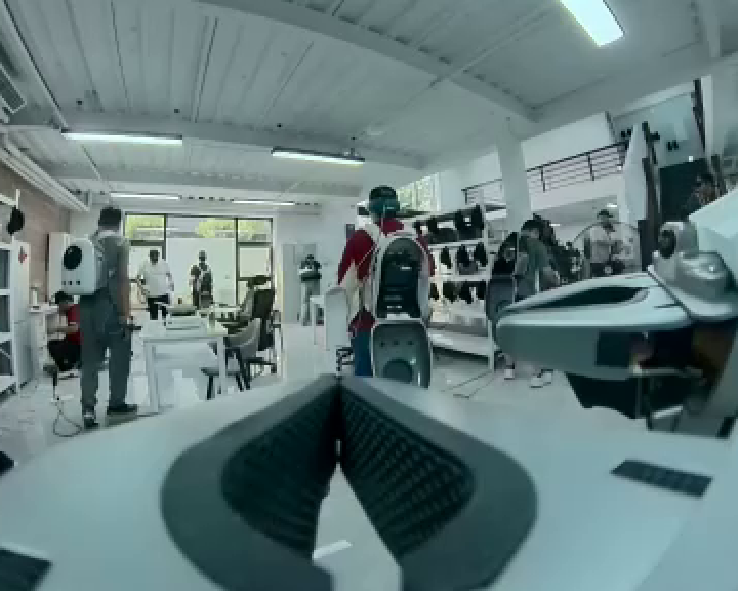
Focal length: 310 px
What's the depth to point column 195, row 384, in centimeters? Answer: Estimated at 303.7 cm.
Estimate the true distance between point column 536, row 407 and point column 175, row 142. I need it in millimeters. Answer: 3976 mm
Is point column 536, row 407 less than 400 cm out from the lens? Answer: yep
